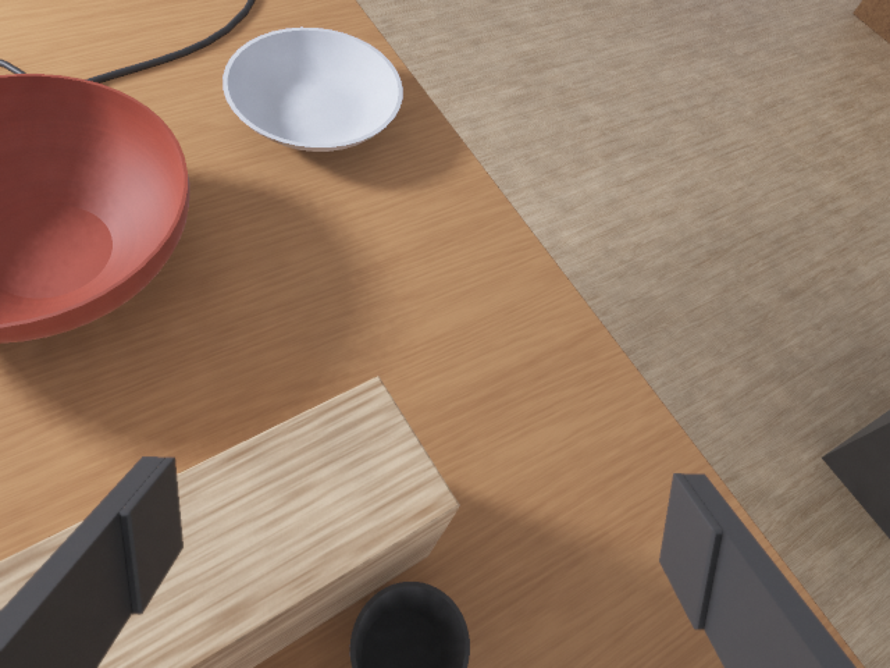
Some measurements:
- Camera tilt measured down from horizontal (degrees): 59
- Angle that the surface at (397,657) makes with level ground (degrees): 0
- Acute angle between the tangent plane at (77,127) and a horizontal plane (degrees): 50
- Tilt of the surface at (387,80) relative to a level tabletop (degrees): 54
